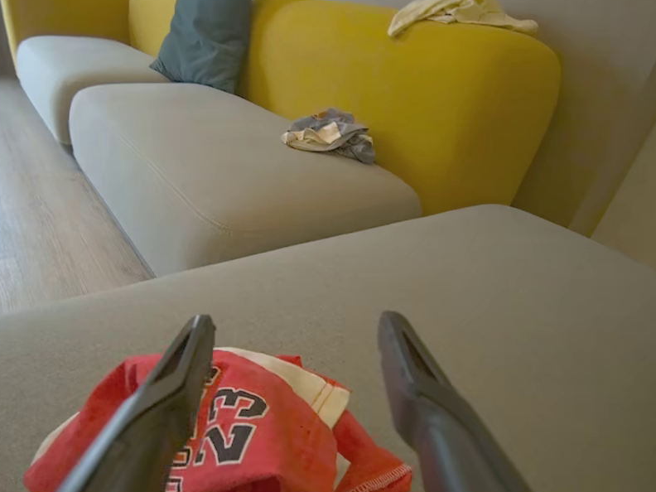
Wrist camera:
- From the camera, how far is the teal pillow near (210,23)? A rough figure will do. Don't use digits.
- One hundred thirty-two centimetres
- The yellow sofa near (425,84): how much farther than the spot at pixel (600,460)? A rough figure will do. Don't use digits.
- Fifty-five centimetres
- Please compute the straight-line distance between the teal pillow near (210,23) and the yellow sofa near (425,84). A rough figure will do. Don't use digits.
- Eighty-one centimetres
- Based on this photo, what's the distance between the spot at pixel (402,195) and the spot at pixel (361,405)? A rough figure will do. Don't use digits.
- Fifty-eight centimetres
